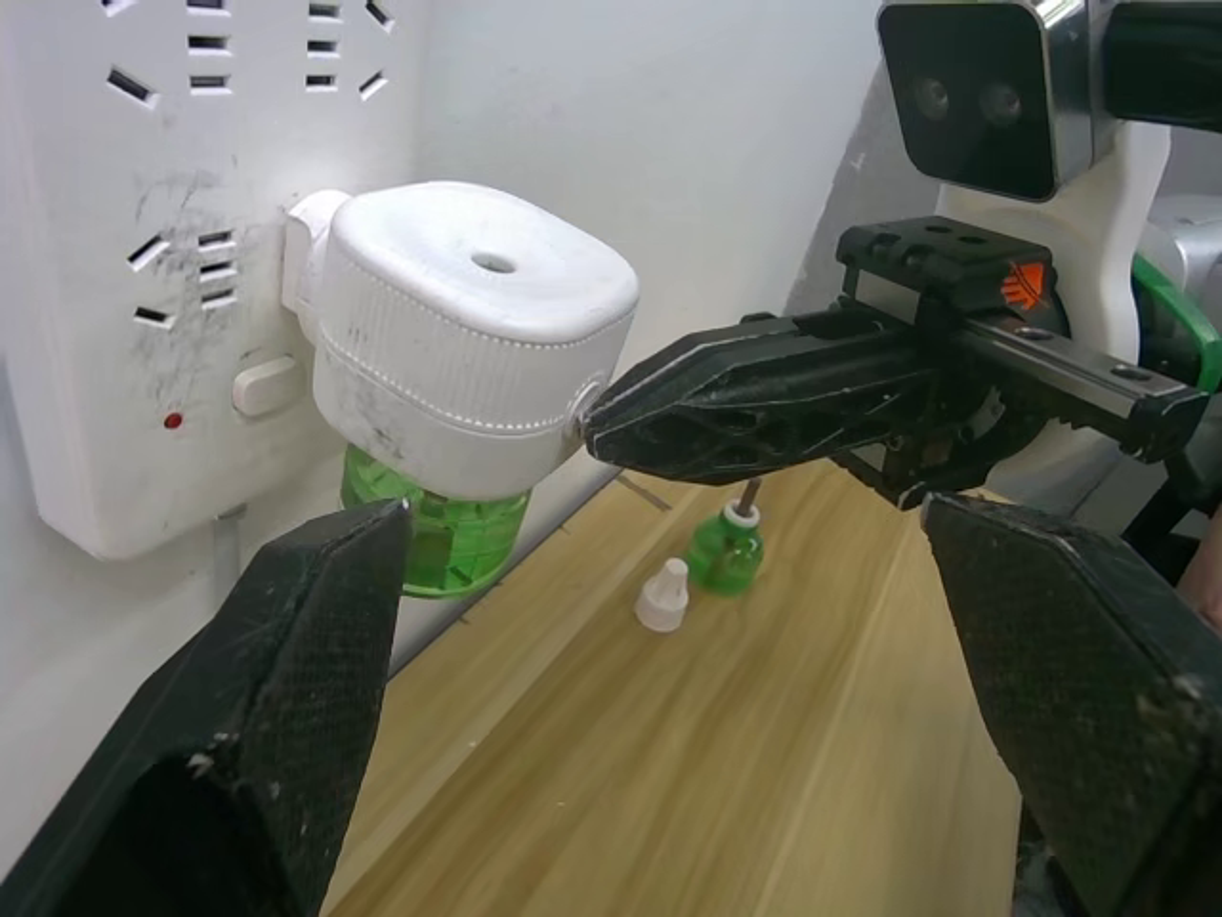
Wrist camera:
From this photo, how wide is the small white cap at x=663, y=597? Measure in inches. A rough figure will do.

1 in

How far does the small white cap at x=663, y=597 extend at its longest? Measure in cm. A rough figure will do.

4 cm

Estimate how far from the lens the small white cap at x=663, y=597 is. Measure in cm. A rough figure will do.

41 cm

